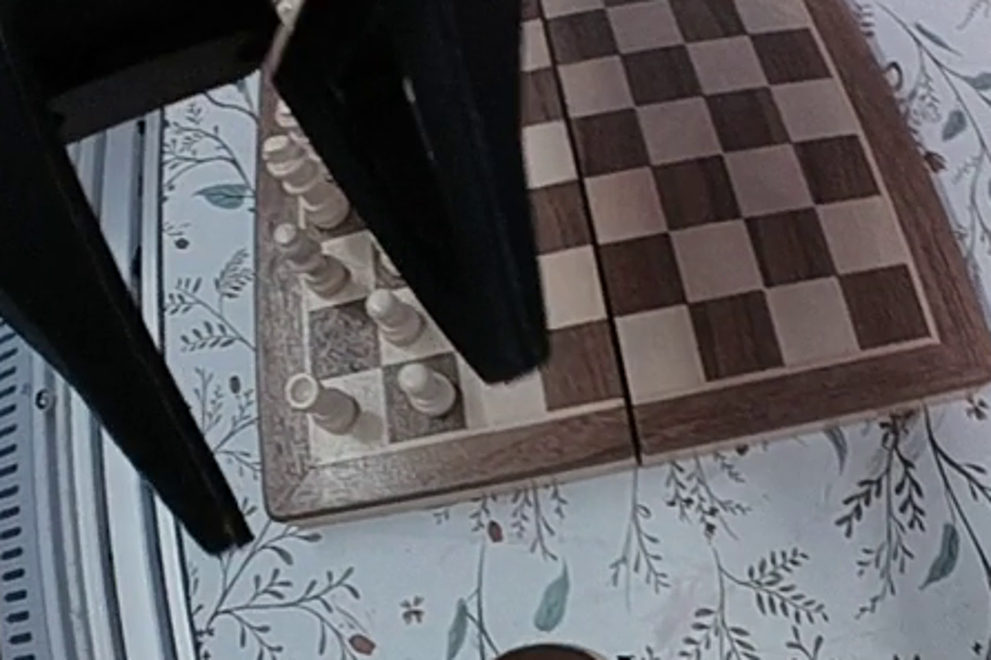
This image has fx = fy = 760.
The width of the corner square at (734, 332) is 0.028m.
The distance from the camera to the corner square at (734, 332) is 0.269m.
